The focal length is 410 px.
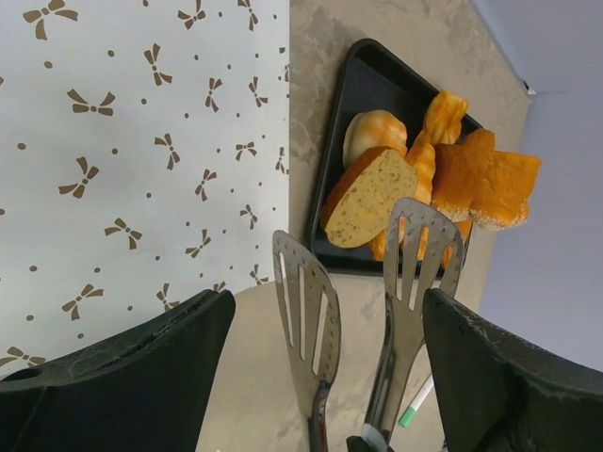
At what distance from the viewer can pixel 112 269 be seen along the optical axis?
20.4 cm

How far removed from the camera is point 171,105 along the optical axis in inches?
8.17

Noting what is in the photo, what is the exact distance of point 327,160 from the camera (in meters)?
0.400

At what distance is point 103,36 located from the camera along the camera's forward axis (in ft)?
0.586

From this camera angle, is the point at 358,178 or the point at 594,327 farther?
the point at 594,327

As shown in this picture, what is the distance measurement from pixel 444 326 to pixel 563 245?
0.726 metres

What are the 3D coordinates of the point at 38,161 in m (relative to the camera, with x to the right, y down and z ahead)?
(-0.106, -0.026, 0.175)

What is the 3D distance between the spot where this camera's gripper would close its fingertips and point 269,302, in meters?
0.256

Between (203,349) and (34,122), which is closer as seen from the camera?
(203,349)

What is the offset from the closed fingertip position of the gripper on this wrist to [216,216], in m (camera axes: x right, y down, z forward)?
(-0.057, -0.031, 0.095)

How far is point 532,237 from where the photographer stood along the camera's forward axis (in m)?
0.732

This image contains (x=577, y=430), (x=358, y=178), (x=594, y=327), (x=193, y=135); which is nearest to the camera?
(x=577, y=430)

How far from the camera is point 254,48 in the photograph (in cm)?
24.2

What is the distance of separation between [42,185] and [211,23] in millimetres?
113

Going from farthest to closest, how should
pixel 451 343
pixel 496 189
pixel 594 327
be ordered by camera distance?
pixel 594 327, pixel 496 189, pixel 451 343

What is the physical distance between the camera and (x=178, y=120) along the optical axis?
21.2 cm

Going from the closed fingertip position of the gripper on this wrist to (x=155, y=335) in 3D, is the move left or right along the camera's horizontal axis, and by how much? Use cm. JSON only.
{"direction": "left", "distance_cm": 4.3}

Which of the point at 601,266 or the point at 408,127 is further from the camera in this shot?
the point at 601,266

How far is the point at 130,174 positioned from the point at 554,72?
774 millimetres

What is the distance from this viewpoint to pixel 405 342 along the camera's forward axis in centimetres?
19.7

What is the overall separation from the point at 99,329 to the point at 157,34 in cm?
14.2

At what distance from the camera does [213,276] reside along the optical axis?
25.2cm

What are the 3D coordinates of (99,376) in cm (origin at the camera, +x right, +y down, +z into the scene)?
(-3.5, 2.6, 7.4)

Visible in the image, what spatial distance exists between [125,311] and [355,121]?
294 mm

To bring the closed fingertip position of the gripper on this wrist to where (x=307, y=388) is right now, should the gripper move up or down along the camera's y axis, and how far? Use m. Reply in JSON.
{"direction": "down", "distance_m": 0.044}

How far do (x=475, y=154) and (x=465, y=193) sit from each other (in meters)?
0.043

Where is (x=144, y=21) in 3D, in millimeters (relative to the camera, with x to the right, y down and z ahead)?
(-69, -91, 188)
